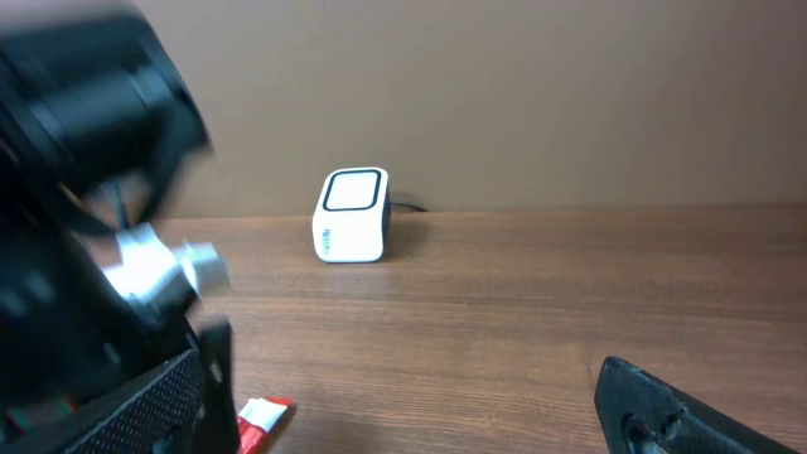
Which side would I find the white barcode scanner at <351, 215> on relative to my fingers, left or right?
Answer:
left
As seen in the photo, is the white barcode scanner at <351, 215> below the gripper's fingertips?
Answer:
no
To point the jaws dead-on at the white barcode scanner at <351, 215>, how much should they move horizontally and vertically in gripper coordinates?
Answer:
left by 6.3cm, then down by 12.9cm
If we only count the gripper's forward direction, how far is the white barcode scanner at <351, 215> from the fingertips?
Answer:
39.7cm
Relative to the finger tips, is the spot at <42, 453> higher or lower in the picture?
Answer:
lower
